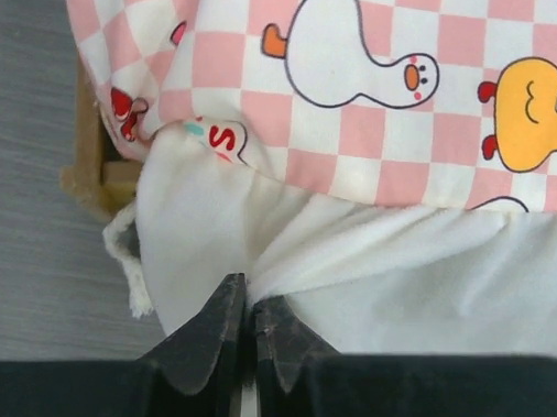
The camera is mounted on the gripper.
Side offset from my fingertips to the checkered mattress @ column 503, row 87? Roughly is fine. Use a full sentence.
The lateral move that lines the hand up with the checkered mattress is 86 mm to the right.
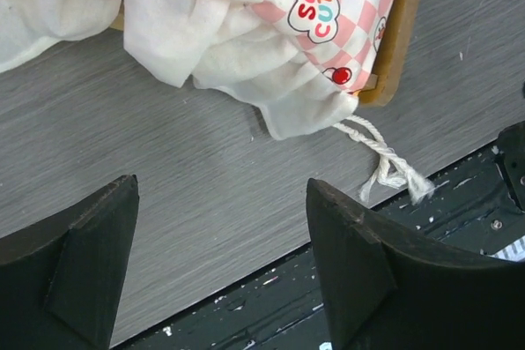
Side offset from my fingertips to the white drawstring? Roughly is fine. Use a full sentence.
The lateral move that lines the hand up with the white drawstring is 180 mm to the right.
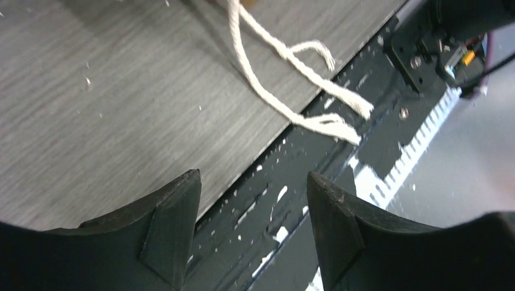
Side offset from my fingertips to the white drawstring @ column 328, row 124? Roughly is fine. Use a full sentence.
The lateral move that lines the hand up with the white drawstring @ column 328, row 124 is 65 mm to the right.
